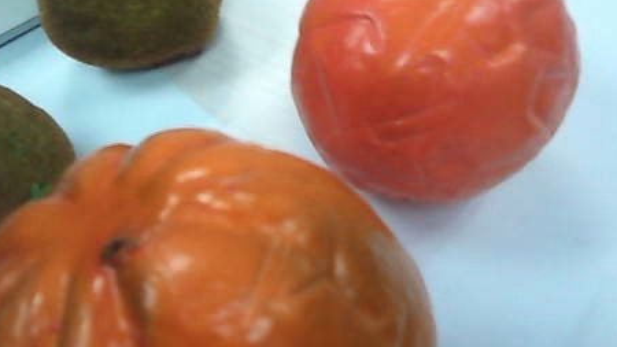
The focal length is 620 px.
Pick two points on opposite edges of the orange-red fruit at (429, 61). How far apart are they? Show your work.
True size: about 6.9 cm
Opposite edges: (301, 33), (572, 94)
Apparent size = sqrt((572 - 301)^2 + (94 - 33)^2) = 278 px
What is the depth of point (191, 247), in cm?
7.7
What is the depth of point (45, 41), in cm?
27.9
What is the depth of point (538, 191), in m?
0.18
